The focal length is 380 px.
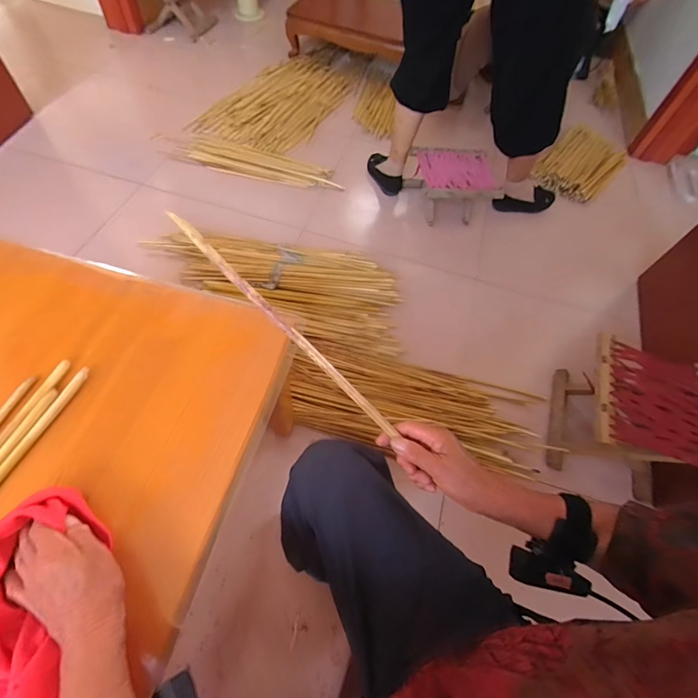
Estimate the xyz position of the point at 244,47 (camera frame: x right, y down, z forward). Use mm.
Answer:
(-463, -1331, 1659)

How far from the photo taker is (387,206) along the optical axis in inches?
52.88

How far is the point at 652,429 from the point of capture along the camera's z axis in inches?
29.27

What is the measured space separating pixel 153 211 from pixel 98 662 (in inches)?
46.68

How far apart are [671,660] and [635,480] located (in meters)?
0.82

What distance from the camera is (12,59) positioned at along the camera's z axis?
187.6 cm

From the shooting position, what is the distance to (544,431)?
907 mm

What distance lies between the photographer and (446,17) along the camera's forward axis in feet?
3.02

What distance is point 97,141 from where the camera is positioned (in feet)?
4.52

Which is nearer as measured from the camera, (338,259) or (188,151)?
(338,259)

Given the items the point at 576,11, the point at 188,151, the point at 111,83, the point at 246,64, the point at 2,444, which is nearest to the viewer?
the point at 2,444

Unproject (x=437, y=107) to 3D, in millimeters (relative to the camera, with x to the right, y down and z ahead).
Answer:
(256, -701, 1093)

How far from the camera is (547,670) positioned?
234mm

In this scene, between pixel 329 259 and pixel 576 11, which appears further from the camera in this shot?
pixel 329 259

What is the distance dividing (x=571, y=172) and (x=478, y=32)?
0.57m

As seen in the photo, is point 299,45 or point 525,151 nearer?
point 525,151

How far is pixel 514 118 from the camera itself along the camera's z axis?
39.42 inches

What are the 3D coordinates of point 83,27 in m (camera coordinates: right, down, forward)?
(-1.121, -1.359, 1.581)

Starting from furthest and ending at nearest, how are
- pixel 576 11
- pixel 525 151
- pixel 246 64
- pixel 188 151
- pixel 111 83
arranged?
pixel 246 64 → pixel 111 83 → pixel 188 151 → pixel 525 151 → pixel 576 11

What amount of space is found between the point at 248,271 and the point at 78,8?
60.33 inches

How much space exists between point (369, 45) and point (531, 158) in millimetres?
1051

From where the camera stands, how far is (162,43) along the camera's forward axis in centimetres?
158.4

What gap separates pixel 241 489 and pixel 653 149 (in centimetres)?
182.0
